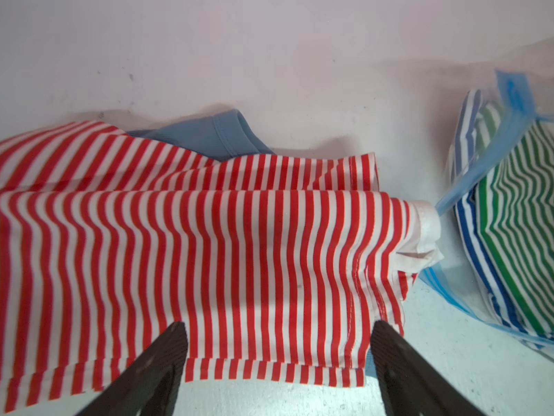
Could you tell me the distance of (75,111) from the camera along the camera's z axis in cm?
20.3

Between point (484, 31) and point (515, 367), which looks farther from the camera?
point (484, 31)

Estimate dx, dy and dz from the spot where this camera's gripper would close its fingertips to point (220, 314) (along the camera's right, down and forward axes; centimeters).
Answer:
(-3.8, 1.7, 5.9)

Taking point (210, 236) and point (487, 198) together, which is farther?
point (487, 198)

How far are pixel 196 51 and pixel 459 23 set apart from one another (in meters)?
0.284

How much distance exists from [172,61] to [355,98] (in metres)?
0.179

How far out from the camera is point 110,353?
0.156 m

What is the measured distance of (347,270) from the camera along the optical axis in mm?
159

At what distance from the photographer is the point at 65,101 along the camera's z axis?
0.204 metres

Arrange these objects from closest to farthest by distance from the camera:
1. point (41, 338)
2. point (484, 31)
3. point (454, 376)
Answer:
point (41, 338)
point (454, 376)
point (484, 31)

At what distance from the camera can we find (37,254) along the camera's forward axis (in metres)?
0.154

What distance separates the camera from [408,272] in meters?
0.166

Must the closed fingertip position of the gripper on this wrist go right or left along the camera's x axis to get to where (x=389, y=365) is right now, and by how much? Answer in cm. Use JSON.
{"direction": "right", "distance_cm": 3.8}

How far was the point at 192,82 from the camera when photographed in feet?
0.710

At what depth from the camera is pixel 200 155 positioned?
0.605ft

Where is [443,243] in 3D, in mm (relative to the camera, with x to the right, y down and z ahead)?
(150, 30, 210)

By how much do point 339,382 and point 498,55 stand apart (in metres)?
0.341

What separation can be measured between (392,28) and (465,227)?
0.203 meters

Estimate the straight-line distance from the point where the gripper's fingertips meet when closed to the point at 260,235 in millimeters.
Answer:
69

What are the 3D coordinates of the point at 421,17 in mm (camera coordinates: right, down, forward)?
(157, -193, 249)

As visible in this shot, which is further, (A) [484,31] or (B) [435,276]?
(A) [484,31]

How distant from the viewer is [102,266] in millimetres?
157

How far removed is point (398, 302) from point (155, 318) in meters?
0.164

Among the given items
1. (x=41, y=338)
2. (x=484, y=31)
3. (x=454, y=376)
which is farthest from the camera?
(x=484, y=31)

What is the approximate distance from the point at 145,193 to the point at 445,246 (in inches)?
9.81

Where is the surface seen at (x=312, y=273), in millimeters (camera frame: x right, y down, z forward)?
(24, 41, 158)

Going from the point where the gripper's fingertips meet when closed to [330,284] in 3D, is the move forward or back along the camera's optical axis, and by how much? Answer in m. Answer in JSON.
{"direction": "forward", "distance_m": 0.061}
